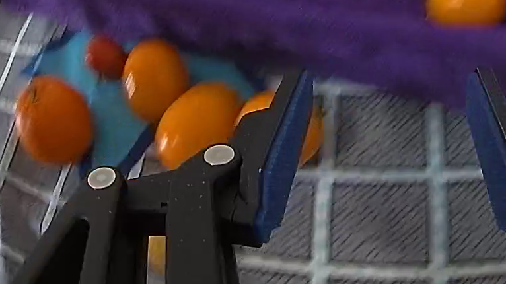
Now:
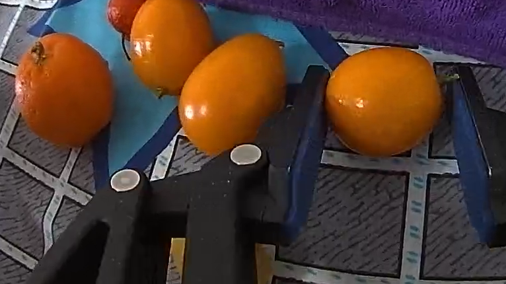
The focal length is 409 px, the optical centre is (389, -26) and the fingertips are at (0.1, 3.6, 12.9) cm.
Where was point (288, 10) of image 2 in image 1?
[228, 53]
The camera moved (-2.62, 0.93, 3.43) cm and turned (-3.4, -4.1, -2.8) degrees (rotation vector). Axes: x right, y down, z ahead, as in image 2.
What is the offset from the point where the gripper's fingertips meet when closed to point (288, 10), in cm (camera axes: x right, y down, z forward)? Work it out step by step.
In image 1: (228, 53)
Lens distortion: too large to triangulate
Estimated depth ≈ 14.0 cm
Right of the camera ≈ -3.6 cm
Down from the camera ≈ 1.3 cm
From the fingertips = (right, down, depth) - fingertips = (-3.6, 1.3, 14.0) - (0.1, 3.6, 12.9) = (-3.7, -2.3, 1.1) cm
If I closed now, would that point be between the fingertips? no
